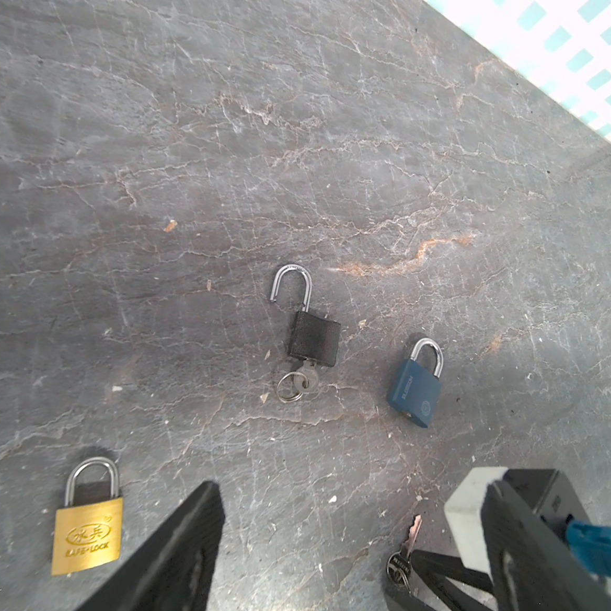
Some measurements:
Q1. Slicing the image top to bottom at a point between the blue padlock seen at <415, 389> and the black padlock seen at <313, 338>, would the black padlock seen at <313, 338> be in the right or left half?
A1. left

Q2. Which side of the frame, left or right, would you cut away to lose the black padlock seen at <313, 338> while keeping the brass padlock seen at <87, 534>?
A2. right

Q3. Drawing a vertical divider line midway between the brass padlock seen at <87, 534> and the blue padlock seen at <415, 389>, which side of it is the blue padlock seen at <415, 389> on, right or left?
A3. right

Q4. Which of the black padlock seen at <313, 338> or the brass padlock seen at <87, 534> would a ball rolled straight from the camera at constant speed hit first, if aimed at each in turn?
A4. the brass padlock

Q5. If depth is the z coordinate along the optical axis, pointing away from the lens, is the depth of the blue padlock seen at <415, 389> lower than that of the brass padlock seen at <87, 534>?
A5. no

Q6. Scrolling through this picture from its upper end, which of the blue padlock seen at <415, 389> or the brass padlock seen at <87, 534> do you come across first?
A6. the blue padlock

